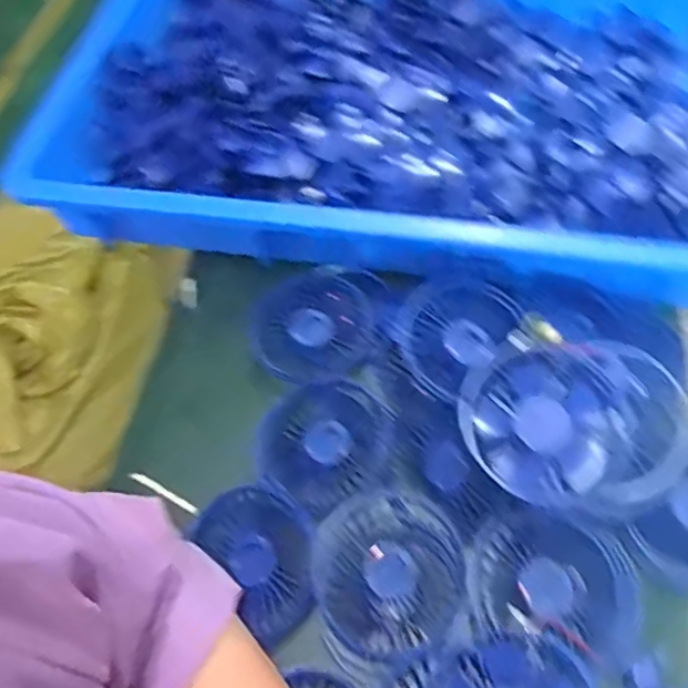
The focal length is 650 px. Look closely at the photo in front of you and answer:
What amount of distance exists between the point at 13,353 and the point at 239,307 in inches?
28.22

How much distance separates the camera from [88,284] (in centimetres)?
108.8

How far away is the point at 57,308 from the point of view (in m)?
1.078

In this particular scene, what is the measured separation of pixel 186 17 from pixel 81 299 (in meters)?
0.627

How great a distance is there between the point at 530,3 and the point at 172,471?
548 millimetres

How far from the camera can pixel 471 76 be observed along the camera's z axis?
58.7 centimetres

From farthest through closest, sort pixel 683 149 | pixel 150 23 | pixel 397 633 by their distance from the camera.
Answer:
1. pixel 150 23
2. pixel 683 149
3. pixel 397 633

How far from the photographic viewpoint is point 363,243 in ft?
1.606

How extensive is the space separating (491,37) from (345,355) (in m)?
0.347

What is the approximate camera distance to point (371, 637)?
14.63 inches

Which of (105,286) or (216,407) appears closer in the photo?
(216,407)

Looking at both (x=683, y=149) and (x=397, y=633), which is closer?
(x=397, y=633)

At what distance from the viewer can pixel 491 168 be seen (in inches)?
20.05

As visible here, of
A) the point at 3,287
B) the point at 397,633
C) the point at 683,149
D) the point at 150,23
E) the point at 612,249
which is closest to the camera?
the point at 397,633

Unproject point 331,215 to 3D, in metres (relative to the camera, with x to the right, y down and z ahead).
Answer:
(-0.009, -0.097, 0.488)

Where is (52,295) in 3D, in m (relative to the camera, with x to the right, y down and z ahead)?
(-0.468, -0.080, 1.069)

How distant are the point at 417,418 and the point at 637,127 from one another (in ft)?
1.005

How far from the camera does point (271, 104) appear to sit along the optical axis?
0.534 meters

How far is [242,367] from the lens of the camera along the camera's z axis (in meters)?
0.538

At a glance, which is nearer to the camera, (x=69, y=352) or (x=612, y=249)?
(x=612, y=249)

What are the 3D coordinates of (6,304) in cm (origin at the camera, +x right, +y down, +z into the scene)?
(-53.1, -6.4, 104.7)

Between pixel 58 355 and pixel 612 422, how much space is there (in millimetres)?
955

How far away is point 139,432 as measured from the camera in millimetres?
533
